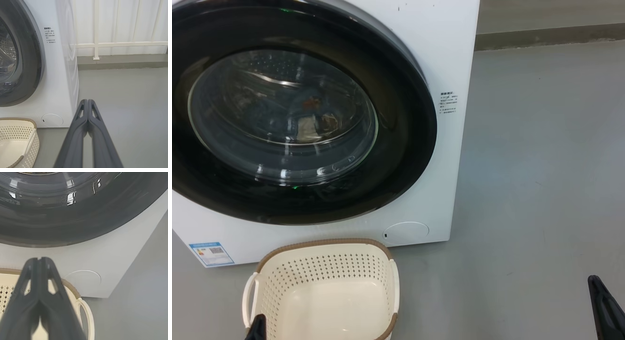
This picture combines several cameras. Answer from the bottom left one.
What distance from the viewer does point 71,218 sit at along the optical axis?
39.8cm

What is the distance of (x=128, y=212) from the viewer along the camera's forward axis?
40.5cm

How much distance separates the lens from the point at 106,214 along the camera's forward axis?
401 mm

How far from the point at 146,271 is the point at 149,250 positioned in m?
0.13

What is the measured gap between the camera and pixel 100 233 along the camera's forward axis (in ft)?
1.41

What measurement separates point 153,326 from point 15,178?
544 millimetres

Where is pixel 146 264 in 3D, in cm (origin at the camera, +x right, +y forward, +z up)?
(22.5, 87.8, -2.7)

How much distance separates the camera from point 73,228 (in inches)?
16.12

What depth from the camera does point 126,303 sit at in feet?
2.33

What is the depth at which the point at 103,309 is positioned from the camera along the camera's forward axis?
0.67 m

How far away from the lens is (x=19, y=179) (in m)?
0.38

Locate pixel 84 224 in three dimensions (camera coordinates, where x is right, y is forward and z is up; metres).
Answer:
(0.000, 0.409, 0.056)

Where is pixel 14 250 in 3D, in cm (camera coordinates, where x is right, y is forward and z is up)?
(-14.9, 47.4, 0.9)

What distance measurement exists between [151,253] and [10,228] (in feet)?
2.23

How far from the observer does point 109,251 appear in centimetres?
53.4

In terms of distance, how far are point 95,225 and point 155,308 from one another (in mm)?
426

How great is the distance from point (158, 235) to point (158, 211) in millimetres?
606
